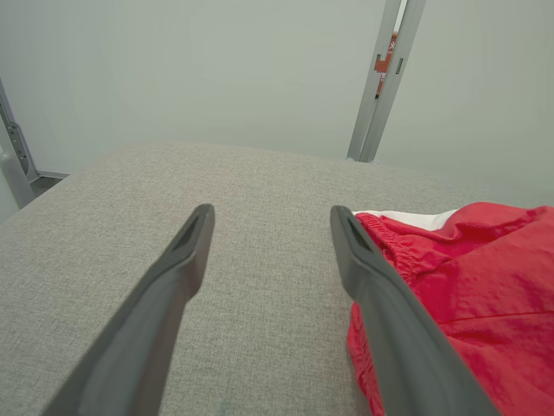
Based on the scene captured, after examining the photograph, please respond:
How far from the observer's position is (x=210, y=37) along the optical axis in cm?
63.2

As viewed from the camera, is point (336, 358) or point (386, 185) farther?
point (386, 185)

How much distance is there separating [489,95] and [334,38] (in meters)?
0.394

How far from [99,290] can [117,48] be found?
0.681m

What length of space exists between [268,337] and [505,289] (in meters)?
0.167

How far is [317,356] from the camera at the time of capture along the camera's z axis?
19.2cm

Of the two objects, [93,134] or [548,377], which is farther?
[93,134]

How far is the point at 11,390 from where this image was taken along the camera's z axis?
15.6 cm

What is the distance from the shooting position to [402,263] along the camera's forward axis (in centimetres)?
21.6

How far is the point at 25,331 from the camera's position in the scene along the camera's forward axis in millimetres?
183

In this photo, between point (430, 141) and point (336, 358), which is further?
point (430, 141)

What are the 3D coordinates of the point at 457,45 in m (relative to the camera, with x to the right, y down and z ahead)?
(0.397, -0.358, 0.613)

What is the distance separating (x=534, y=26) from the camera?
1.906ft

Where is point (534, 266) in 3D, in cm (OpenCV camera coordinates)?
(17.8, 4.1, 19.8)

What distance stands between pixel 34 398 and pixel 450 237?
320 mm

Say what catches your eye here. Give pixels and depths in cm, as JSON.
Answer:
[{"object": "waistband", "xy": [390, 242], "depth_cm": 23.1}]

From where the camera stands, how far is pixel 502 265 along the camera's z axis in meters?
0.207

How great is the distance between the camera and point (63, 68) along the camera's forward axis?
2.234ft
